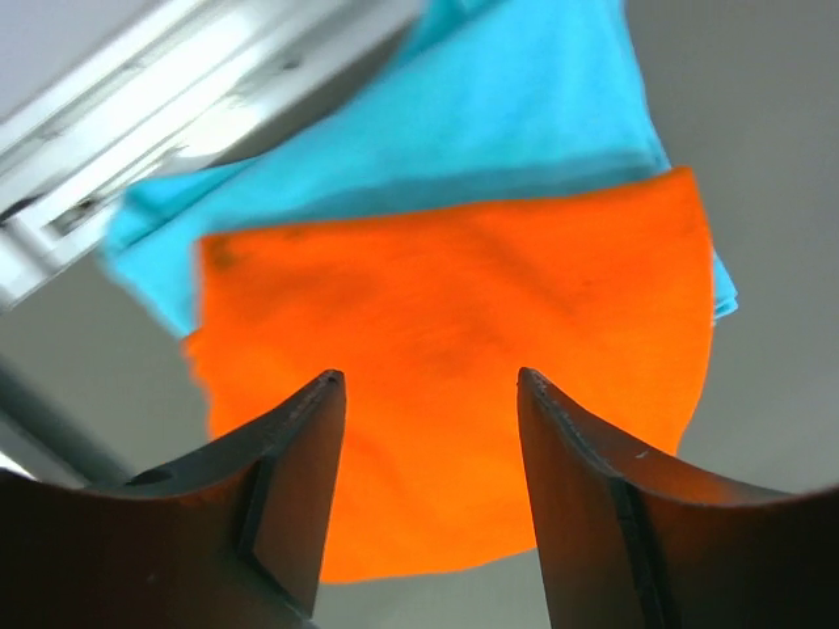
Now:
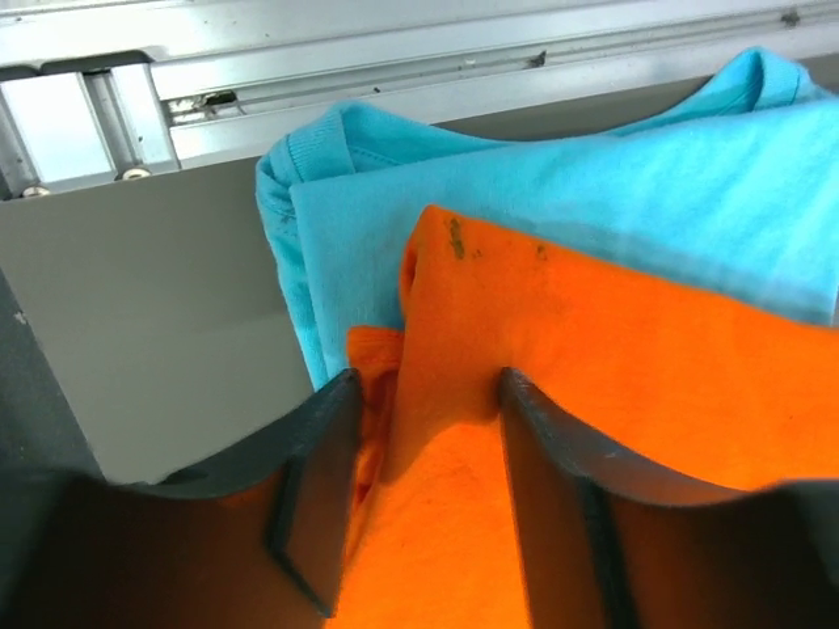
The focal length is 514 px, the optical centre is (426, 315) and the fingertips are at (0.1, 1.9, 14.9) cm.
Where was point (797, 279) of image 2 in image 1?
[593, 147]
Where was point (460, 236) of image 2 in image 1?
[227, 250]
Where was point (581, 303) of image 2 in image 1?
[341, 258]
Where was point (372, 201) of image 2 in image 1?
[172, 245]
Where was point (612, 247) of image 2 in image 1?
[381, 197]
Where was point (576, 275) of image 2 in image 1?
[331, 241]
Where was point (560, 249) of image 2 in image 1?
[312, 226]
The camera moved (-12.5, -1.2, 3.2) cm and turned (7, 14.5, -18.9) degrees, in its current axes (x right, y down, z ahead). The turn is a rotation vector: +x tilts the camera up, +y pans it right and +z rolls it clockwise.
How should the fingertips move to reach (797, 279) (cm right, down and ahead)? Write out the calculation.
Same point in image 1: (593, 147)
Lens distortion: small
Corrected for the turn = (593, 147) rotated by (-7, -14.5, 18.9) degrees = (488, 258)
Parallax in x = 488 − 797 = -309 px
Pixels from centre = 488 − 426 = 62 px
Depth = (focal length × move right − pixels from centre × move ahead) ÷ parallax = (514 × (-12.5) − 62 × 3.2) ÷ (-309) = (-6425 − 198.4) ÷ (-309) = -6623.4 ÷ (-309) = 21.4 cm
Right of the camera ≈ 15.7 cm
Down from the camera ≈ -1.5 cm
Offset = (right, down, depth) − fingertips = (15.7, -1.5, 21.4) − (0.1, 1.9, 14.9) = (15.6, -3.4, 6.5) cm
Is that point where the fingertips would close? no
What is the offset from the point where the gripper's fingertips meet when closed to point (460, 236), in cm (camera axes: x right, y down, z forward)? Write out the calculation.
Same point in image 1: (227, 250)
Lens distortion: small
Corrected for the turn = (227, 250) rotated by (-7, -14.5, 18.9) degrees = (92, 217)
Parallax in x = 92 − 460 = -368 px
Pixels from centre = 92 − 426 = -334 px
Depth = (focal length × move right − pixels from centre × move ahead) ÷ parallax = (514 × (-12.5) − (-334) × 3.2) ÷ (-368) = (-6425 − (-1068.8)) ÷ (-368) = -5356.2 ÷ (-368) = 14.6 cm
Right of the camera = (x − centre x) × depth ÷ focal length = (460 − 426) × 14.6 ÷ 514 = 1.0 cm
Down from the camera = (y − centre y) × depth ÷ focal length = (236 − 315) × 14.6 ÷ 514 = -2.2 cm
Offset = (right, down, depth) − fingertips = (1.0, -2.2, 14.6) − (0.1, 1.9, 14.9) = (0.9, -4.1, -0.3) cm
Is that point where the fingertips would close? no
